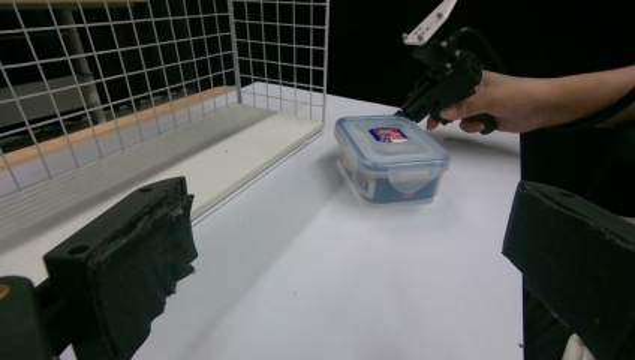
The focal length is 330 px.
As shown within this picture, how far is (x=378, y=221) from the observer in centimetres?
30.3

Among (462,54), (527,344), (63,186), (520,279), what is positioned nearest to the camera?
(527,344)

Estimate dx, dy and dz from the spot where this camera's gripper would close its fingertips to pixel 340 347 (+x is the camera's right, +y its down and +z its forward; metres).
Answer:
(0.004, 0.094, 0.083)

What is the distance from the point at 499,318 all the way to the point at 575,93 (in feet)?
0.983

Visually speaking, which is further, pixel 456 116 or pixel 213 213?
pixel 456 116

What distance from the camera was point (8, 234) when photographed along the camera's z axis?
0.248 m

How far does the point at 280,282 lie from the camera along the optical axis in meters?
0.238

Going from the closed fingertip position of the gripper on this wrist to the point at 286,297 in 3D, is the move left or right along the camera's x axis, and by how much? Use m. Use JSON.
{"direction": "left", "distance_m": 0.031}

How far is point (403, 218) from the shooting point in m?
0.307

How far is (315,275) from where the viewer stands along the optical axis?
244 mm

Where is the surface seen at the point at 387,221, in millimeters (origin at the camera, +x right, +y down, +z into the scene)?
(65, 38, 304)

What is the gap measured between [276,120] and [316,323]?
31.8 cm

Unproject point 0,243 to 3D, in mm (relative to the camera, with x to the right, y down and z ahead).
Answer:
(-234, 47, 239)

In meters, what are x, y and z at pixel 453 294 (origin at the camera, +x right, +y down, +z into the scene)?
(0.097, 0.082, 0.233)

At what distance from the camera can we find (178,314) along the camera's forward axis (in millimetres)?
211

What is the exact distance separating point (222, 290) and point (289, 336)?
61 mm

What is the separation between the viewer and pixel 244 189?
13.37 inches

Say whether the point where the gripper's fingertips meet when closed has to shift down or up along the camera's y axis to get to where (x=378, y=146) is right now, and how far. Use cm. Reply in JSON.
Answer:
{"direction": "up", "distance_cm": 4.1}

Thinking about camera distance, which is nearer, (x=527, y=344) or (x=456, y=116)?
(x=527, y=344)

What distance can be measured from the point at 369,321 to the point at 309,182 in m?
0.177

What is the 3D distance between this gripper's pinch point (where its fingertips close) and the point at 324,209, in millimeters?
203

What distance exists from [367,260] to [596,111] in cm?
33.9

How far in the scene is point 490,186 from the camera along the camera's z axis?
1.189 feet

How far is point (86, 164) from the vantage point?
344 millimetres

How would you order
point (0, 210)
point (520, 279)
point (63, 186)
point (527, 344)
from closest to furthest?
1. point (527, 344)
2. point (520, 279)
3. point (0, 210)
4. point (63, 186)

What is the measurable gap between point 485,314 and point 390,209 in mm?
126

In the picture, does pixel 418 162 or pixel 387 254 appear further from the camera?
pixel 418 162
